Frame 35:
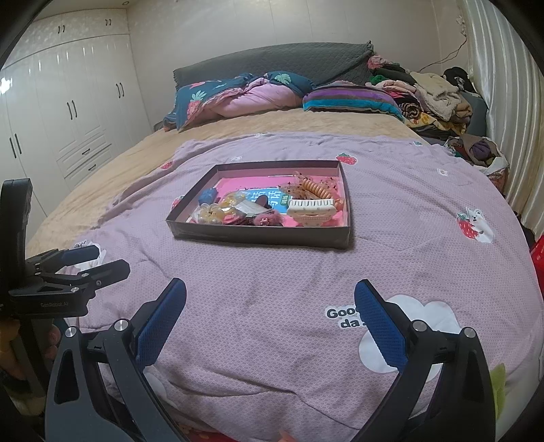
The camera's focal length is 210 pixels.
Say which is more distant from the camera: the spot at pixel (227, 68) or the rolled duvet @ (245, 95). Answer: The spot at pixel (227, 68).
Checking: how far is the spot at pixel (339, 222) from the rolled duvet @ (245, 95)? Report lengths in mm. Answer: Around 1264 millimetres.
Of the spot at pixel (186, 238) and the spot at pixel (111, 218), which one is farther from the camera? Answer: The spot at pixel (111, 218).
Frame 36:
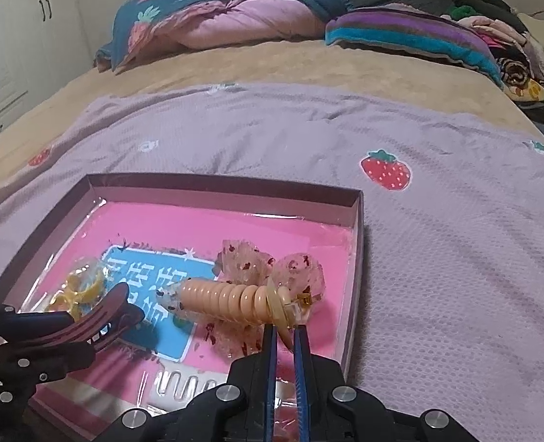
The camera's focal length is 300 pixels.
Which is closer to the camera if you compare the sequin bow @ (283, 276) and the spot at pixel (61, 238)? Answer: The sequin bow @ (283, 276).
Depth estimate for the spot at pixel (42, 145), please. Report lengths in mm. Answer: Around 569 millimetres.
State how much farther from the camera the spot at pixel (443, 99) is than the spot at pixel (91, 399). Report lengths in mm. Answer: Around 361 millimetres.
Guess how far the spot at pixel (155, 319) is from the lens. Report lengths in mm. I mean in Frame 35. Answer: Around 73 millimetres.
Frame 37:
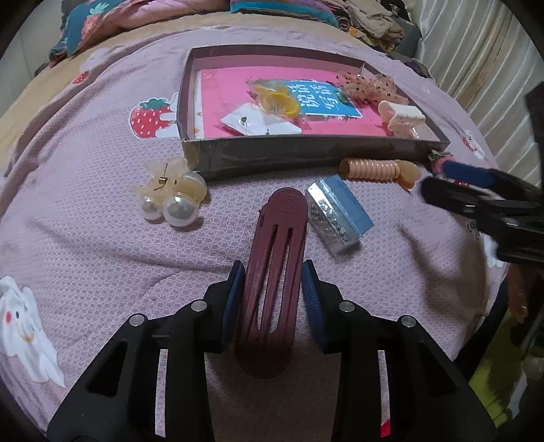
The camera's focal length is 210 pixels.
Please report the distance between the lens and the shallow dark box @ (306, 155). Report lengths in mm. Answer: Around 146 millimetres.
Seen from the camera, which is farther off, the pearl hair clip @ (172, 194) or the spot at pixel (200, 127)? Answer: The spot at pixel (200, 127).
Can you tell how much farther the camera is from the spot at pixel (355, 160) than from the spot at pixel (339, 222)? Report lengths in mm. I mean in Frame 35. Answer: Around 163 millimetres.
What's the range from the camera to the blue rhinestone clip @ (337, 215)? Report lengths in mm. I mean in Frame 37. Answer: Around 118 millimetres.
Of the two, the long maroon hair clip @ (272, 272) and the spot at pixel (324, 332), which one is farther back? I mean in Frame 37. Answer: The long maroon hair clip @ (272, 272).
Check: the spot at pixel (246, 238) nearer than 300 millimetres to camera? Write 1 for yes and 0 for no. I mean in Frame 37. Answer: 1
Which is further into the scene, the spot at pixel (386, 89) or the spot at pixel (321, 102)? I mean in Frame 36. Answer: The spot at pixel (386, 89).
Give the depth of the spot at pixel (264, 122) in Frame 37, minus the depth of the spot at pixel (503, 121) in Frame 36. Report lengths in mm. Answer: -275 millimetres.
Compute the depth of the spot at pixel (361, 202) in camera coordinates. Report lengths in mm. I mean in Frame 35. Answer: Around 353 millimetres.
